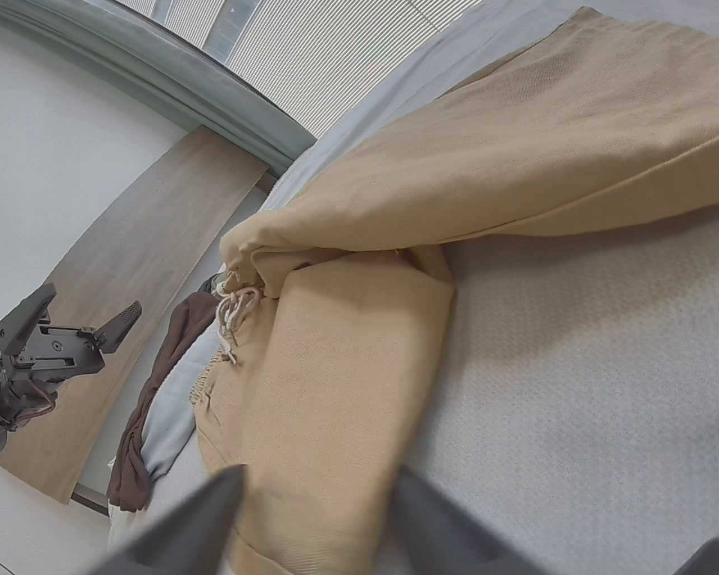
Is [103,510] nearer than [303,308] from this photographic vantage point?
No

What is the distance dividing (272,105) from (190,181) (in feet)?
1.647

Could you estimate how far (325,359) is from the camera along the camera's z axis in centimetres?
11.4

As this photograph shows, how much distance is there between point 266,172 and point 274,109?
297 mm

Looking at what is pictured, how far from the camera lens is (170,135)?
1105 millimetres

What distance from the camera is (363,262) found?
0.431 ft

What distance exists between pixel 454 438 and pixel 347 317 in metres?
0.061

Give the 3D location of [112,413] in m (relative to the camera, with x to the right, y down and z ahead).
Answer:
(-0.706, 0.356, 0.603)

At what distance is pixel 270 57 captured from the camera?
0.993 m

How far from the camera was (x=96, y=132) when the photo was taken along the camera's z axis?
2.789 feet

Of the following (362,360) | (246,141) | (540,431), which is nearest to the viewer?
(540,431)

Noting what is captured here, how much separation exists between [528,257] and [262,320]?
0.226 m

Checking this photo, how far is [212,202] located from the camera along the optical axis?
1.053 meters

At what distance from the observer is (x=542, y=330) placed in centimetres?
8.6

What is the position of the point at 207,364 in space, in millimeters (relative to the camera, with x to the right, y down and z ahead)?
(-187, 94, 319)

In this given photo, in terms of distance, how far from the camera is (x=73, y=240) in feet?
2.288

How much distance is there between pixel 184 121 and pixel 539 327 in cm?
157.5

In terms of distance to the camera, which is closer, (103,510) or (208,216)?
(103,510)

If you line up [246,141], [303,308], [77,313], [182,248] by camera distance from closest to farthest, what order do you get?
[303,308]
[77,313]
[182,248]
[246,141]

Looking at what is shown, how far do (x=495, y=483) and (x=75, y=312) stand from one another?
1030 mm

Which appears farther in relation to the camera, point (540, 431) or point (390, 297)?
point (390, 297)

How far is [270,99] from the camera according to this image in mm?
1143

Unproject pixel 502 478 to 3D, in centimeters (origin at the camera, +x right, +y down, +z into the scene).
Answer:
(4.2, 5.1, 6.8)
